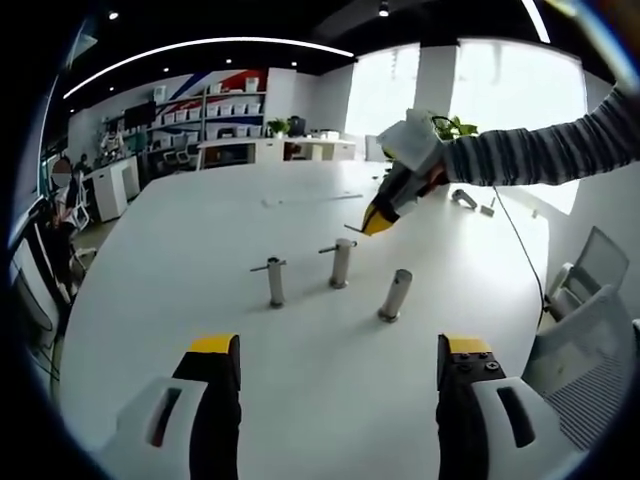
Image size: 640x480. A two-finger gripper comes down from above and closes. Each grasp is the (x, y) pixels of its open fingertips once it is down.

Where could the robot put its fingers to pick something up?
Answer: [[251, 279], [304, 290]]

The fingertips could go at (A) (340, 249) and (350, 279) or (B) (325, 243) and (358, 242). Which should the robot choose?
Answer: A

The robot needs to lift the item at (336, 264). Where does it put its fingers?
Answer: [[319, 262], [357, 261]]

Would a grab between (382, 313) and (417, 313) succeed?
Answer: No

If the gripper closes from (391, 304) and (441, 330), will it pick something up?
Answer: No

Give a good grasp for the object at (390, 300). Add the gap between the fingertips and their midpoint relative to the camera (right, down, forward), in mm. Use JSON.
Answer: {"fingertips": [[377, 300], [413, 289]], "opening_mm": 53, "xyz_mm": [69, 56, 224]}

